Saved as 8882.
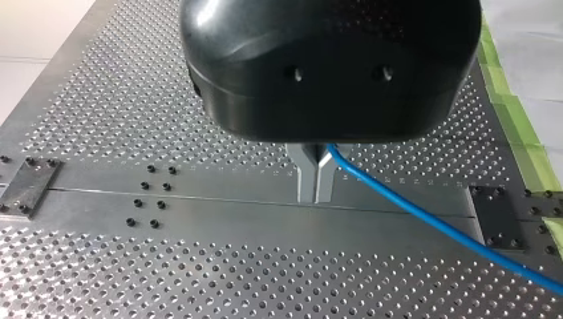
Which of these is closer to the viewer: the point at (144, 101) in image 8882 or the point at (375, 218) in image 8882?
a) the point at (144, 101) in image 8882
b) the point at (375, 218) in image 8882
b
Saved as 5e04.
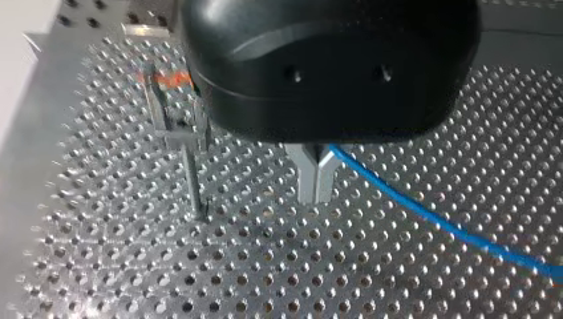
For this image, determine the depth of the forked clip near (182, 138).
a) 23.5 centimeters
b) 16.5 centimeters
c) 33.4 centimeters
a
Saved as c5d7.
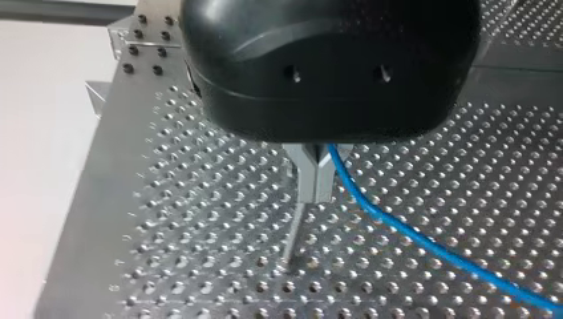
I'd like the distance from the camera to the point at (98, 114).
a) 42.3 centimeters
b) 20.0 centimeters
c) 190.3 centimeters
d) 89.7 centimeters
a
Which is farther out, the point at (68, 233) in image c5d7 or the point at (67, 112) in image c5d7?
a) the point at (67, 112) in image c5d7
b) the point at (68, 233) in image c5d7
a
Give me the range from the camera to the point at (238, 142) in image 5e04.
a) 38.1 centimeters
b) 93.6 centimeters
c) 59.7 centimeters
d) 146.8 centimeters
a
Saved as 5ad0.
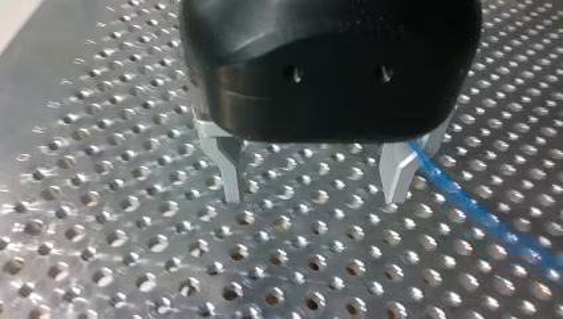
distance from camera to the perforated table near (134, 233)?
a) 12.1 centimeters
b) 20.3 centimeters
b
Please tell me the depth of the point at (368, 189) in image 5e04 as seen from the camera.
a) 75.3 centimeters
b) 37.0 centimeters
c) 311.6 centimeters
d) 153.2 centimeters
b
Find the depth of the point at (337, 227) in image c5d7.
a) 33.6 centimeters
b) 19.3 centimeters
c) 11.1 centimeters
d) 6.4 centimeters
a
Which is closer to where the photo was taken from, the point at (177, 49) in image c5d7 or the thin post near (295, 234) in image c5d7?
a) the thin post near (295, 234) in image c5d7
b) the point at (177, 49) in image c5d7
a
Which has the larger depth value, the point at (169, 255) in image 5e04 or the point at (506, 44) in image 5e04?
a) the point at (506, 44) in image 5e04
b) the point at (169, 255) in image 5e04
a
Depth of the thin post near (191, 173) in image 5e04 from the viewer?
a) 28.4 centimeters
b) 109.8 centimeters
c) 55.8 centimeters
a
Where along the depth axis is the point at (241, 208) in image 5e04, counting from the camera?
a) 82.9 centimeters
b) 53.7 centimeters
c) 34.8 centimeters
c
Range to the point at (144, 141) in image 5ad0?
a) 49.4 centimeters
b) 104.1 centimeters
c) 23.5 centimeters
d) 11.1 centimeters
c
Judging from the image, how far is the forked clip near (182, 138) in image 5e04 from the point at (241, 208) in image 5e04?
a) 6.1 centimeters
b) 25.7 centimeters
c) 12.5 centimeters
c
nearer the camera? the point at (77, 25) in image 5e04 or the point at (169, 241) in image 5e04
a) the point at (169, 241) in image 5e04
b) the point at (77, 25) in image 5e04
a
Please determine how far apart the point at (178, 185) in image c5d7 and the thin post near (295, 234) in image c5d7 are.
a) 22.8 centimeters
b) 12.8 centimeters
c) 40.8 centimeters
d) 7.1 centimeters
b
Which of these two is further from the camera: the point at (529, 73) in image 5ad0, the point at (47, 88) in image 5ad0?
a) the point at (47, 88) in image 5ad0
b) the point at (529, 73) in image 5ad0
b
